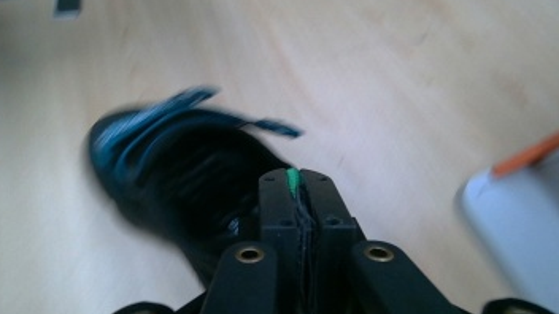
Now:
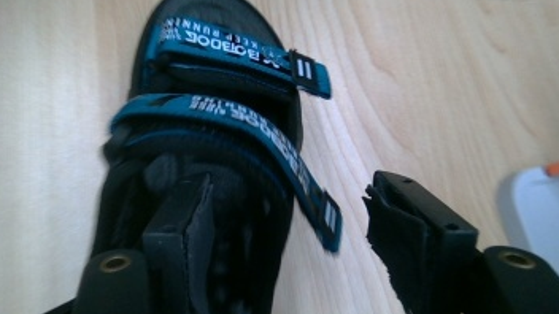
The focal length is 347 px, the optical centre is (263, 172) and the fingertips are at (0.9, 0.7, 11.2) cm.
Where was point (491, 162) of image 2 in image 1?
[443, 175]
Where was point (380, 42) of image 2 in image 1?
[319, 103]
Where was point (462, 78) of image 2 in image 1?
[399, 113]
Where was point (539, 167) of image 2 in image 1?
[487, 170]
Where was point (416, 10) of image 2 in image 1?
[345, 71]
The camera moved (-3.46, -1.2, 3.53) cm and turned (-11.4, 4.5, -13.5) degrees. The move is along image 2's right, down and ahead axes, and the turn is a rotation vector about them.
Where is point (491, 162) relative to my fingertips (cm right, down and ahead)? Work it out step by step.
In image 1: (443, 175)
Lens distortion: small
Corrected for the turn = (443, 175) rotated by (11.4, -4.5, 13.5) degrees = (413, 145)
Disparity in x = 413 - 491 = -78 px
Pixels from centre = 413 - 263 = 150 px
Depth = (focal length × move right - pixels from centre × move ahead) / disparity = (347 × (-3.46) - 150 × 3.53) / (-78) = (-1200.62 - 529.5) / (-78) = -1730.12 / (-78) = 22.2 cm
Right of the camera ≈ 14.8 cm
Down from the camera ≈ -0.6 cm
From the fingertips = (right, down, depth) - fingertips = (14.8, -0.6, 22.2) - (0.9, 0.7, 11.2) = (13.9, -1.3, 11.0) cm
Between the fingers? no
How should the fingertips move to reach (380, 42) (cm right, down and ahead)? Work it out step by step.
In image 1: (319, 103)
Lens distortion: small
Corrected for the turn = (319, 103) rotated by (11.4, -4.5, 13.5) degrees = (317, 42)
Disparity in x = 317 - 380 = -63 px
Pixels from centre = 317 - 263 = 54 px
Depth = (focal length × move right - pixels from centre × move ahead) / disparity = (347 × (-3.46) - 54 × 3.53) / (-63) = (-1200.62 - 190.62) / (-63) = -1391.24 / (-63) = 22.1 cm
Right of the camera = (x - centre x) × depth / focal length = (380 - 263) × 22.1 / 347 = 7.5 cm
Down from the camera = (y - centre y) × depth / focal length = (42 - 172) × 22.1 / 347 = -8.3 cm
From the fingertips = (right, down, depth) - fingertips = (7.5, -8.3, 22.1) - (0.9, 0.7, 11.2) = (6.6, -9.0, 10.9) cm
Between the fingers? no
